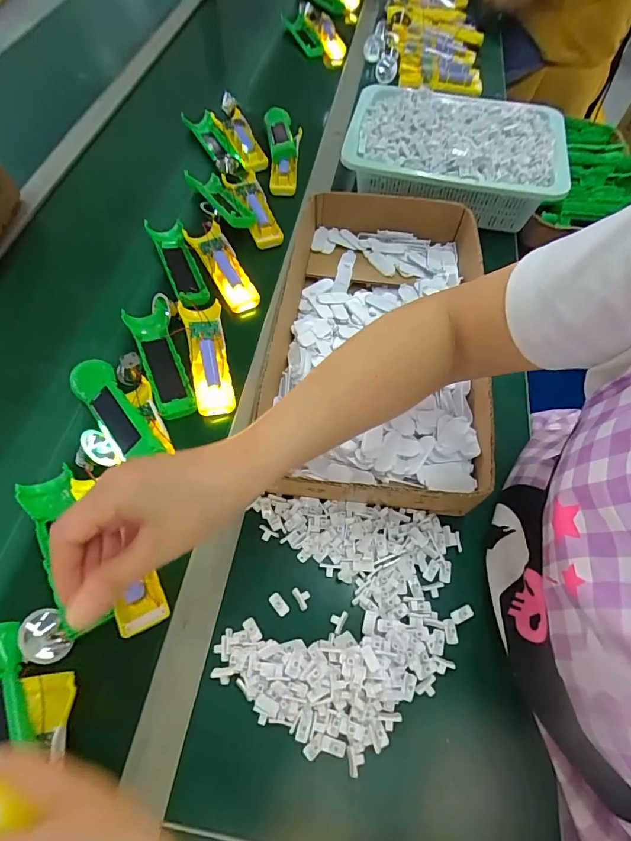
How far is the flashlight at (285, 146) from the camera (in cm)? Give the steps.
Edges: (281, 108), (288, 197)
Real size: about 14.7 cm
Size in pixels = sqrt((288 - 281)^2 + (197 - 108)^2) = 89 px
Focal length: about 420 px
Depth = focal length * real size / size in pixels = 420 * 14.7 / 89 = 69.4 cm
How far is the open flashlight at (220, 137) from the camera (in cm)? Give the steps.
Edges: (223, 93), (265, 170)
Real size: about 14.7 cm
Size in pixels = sqrt((265 - 223)^2 + (170 - 93)^2) = 88 px
Depth = focal length * real size / size in pixels = 420 * 14.7 / 88 = 70.2 cm
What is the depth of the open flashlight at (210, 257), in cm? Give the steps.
Edges: (145, 222), (258, 305)
Real size: about 19.5 cm
Size in pixels = sqrt((258 - 145)^2 + (305 - 222)^2) = 140 px
Depth = focal length * real size / size in pixels = 420 * 19.5 / 140 = 58.5 cm
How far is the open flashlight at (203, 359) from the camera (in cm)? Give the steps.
Edges: (165, 296), (165, 419)
Real size: about 15.0 cm
Size in pixels = 419 - 296 = 123 px
Depth = focal length * real size / size in pixels = 420 * 15.0 / 123 = 51.2 cm
